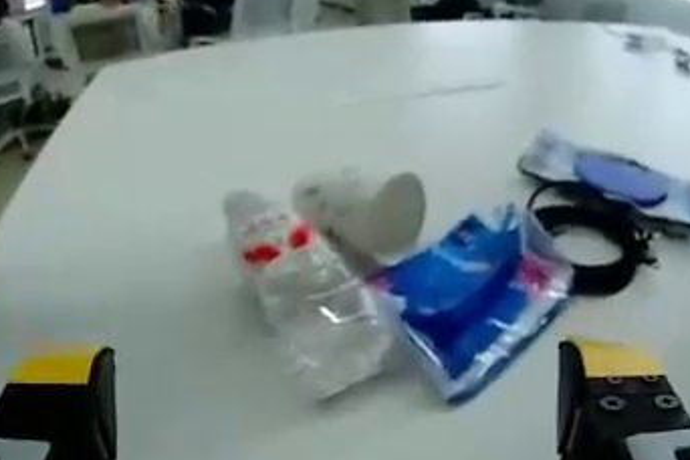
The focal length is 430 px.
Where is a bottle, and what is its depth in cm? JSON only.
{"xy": [301, 293], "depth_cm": 23.1}
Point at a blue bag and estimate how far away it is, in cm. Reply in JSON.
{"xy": [473, 297], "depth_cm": 24.3}
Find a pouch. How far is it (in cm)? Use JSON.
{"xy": [614, 190], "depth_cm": 34.3}
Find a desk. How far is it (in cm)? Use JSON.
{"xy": [243, 136], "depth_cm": 53.9}
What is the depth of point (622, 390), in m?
0.067
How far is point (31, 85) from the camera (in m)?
2.326
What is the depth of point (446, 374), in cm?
20.6
